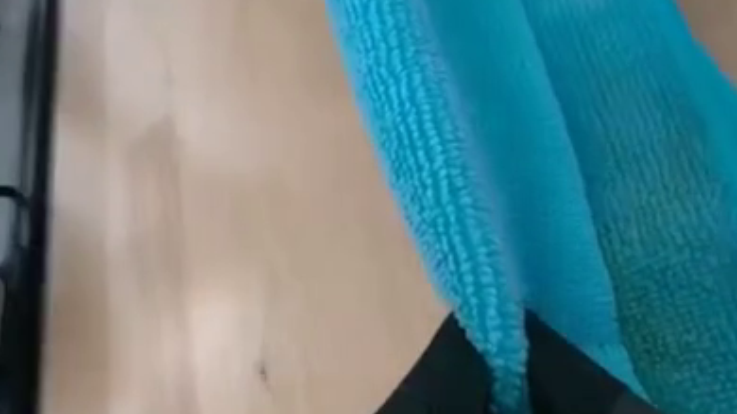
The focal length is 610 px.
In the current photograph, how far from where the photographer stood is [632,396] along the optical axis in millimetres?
66

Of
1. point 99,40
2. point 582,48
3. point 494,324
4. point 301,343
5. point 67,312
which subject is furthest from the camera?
point 99,40

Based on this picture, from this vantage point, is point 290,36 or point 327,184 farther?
point 290,36

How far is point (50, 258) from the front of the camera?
26.8 centimetres

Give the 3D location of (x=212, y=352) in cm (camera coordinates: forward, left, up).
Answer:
(19.0, 4.6, -4.4)

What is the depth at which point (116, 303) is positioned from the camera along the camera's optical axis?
0.228 m

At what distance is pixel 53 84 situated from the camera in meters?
0.317

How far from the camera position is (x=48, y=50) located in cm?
33.1

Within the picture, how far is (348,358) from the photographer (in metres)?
0.157

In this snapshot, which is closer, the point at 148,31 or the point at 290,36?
the point at 290,36

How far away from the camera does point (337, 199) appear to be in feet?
0.578

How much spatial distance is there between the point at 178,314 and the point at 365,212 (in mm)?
77

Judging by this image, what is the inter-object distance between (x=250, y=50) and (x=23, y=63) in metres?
0.183

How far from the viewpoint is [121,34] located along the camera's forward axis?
0.942 ft

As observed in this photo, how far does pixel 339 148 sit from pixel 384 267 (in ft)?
0.137

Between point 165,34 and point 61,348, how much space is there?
0.421 feet

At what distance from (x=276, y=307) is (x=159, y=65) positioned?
130 mm

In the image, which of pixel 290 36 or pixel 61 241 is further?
pixel 61 241

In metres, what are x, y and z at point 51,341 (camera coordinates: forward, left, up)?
(0.247, 0.119, -0.051)

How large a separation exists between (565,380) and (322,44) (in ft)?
0.503

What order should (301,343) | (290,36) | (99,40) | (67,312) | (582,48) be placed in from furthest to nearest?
1. (99,40)
2. (67,312)
3. (290,36)
4. (301,343)
5. (582,48)

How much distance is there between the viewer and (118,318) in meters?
0.225

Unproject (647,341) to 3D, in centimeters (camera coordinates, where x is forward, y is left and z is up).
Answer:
(11.4, -5.5, -2.6)
